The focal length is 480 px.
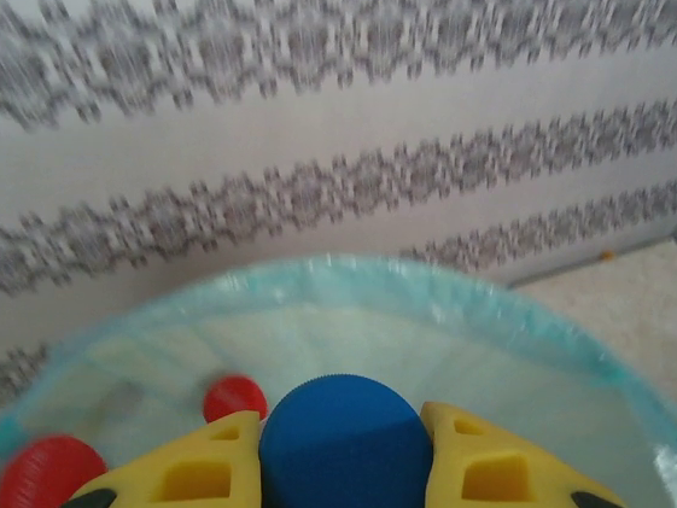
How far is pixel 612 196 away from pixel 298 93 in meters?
0.473

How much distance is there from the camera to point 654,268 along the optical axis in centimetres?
68.1

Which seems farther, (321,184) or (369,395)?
(321,184)

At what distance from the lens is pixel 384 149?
42.0cm

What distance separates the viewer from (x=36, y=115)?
11.50 inches

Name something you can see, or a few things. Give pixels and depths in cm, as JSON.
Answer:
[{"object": "patterned wall", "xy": [321, 93], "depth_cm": 36.1}, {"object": "blue-green bag", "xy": [507, 311], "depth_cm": 21.6}]

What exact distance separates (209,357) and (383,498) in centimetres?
18.8

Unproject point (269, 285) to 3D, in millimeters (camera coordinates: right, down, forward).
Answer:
(-34, 16, 233)

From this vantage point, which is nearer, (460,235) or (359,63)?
(359,63)

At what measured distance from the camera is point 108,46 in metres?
0.284

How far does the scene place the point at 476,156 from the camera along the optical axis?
471 millimetres

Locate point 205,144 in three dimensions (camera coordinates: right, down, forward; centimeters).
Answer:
(-9.8, -8.1, 35.1)

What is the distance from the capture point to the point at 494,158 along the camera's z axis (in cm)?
48.5

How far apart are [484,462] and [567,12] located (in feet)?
1.437

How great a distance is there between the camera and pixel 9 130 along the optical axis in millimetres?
292

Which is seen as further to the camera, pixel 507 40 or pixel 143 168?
pixel 507 40

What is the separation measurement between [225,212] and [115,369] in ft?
0.686

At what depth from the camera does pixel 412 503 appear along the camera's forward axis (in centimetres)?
6.0
